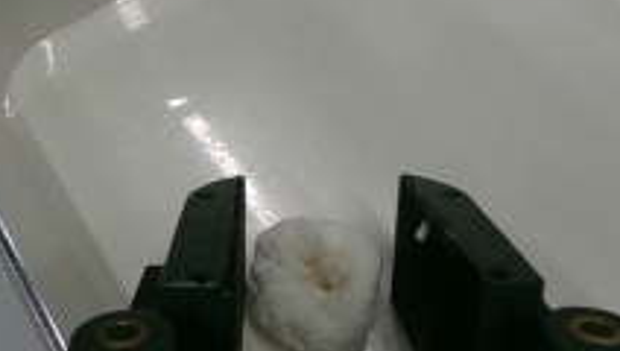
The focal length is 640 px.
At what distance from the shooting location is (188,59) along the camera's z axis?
0.141 m

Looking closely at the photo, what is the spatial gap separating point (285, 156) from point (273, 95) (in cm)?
1.6

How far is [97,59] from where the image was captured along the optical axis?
0.141 meters

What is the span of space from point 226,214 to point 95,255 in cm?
4.2

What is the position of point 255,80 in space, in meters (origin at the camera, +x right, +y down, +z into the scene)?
(-0.012, -0.021, 0.138)

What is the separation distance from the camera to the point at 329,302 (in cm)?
9.1

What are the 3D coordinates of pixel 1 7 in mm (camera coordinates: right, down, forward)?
(-67, -36, 134)

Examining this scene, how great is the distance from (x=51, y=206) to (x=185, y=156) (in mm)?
28

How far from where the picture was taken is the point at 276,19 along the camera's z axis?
0.148 metres

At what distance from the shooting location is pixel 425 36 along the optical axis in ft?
0.474

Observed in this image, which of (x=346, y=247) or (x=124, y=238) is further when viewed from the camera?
(x=124, y=238)

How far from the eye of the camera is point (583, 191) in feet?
0.404

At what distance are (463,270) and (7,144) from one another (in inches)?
3.79

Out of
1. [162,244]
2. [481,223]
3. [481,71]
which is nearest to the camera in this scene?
[481,223]

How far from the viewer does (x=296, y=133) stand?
0.130 m

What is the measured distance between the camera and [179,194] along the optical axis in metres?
0.123

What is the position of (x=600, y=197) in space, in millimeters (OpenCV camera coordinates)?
(54, 4, 123)

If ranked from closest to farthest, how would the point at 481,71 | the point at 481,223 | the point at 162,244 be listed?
the point at 481,223
the point at 162,244
the point at 481,71

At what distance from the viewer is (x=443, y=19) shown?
0.147 meters

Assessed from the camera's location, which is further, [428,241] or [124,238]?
[124,238]

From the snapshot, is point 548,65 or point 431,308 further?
point 548,65

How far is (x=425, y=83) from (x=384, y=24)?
0.062ft

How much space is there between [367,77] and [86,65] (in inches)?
2.46
